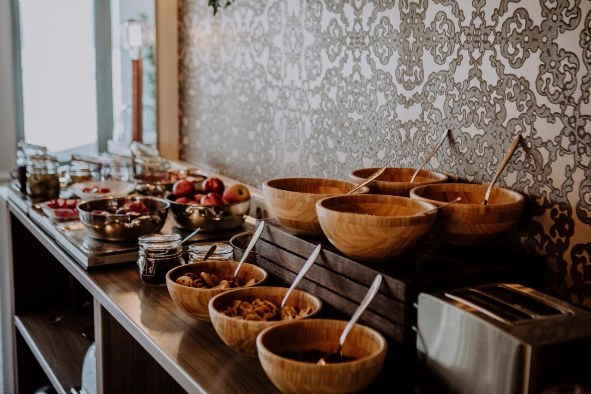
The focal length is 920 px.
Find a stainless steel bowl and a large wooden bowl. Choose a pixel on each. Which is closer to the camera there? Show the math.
Stainless steel bowl: at (123, 221), depth ≈ 212.3 cm
Large wooden bowl: at (374, 225), depth ≈ 145.4 cm
Depths: 145.4 < 212.3
Closer to the camera: large wooden bowl
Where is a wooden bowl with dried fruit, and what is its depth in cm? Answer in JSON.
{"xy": [256, 313], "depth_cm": 155.8}
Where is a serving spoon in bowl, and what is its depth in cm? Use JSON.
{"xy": [352, 322], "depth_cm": 142.3}
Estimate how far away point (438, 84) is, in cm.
183.3
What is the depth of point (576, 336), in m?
1.288
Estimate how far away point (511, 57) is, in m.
1.662
